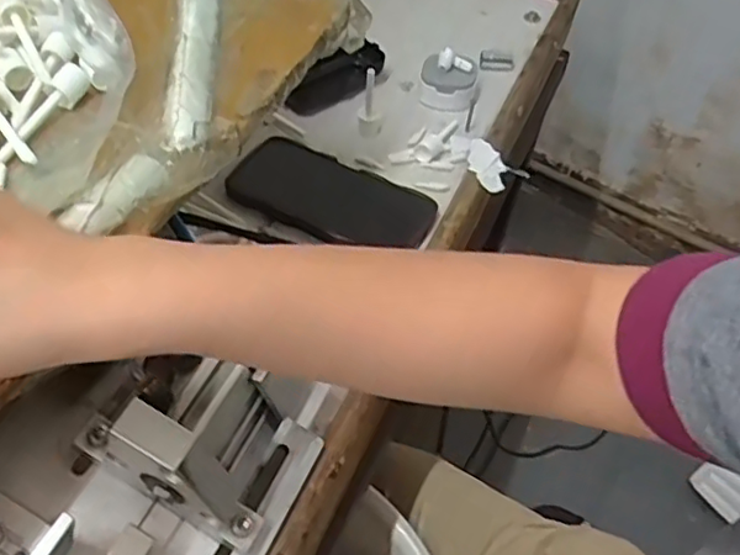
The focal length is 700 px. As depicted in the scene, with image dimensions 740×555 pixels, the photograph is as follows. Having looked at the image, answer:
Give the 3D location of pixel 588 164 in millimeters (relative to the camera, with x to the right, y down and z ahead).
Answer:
(495, -256, 1624)

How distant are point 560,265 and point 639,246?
1.433m

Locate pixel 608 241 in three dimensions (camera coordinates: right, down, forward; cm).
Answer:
(55.8, -8.5, 168.1)

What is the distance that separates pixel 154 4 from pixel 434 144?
26.4cm

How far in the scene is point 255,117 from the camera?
0.411 m

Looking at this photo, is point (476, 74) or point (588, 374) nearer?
point (588, 374)

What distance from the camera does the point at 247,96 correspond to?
1.370 feet

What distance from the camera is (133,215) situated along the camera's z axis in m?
0.344

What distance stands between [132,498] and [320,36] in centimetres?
30.8

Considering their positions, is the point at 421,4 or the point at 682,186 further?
the point at 682,186

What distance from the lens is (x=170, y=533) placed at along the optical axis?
14.59 inches

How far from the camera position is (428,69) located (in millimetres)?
679

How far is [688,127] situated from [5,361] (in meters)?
1.431

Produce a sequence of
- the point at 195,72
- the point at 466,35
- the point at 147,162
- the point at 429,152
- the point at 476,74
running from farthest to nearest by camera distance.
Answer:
the point at 466,35, the point at 476,74, the point at 429,152, the point at 195,72, the point at 147,162

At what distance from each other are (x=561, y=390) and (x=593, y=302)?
0.131 feet

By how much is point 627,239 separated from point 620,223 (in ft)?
0.137

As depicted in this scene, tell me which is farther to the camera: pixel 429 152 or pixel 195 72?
pixel 429 152

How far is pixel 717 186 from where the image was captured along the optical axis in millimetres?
1450

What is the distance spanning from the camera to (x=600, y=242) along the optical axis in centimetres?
169.6

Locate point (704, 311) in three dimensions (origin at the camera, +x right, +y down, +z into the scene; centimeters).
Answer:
(11.8, 1.2, 25.5)

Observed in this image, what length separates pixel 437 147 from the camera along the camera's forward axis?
2.050 ft

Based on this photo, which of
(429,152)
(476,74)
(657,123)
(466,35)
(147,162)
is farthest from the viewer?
(657,123)

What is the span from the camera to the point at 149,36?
0.456 m
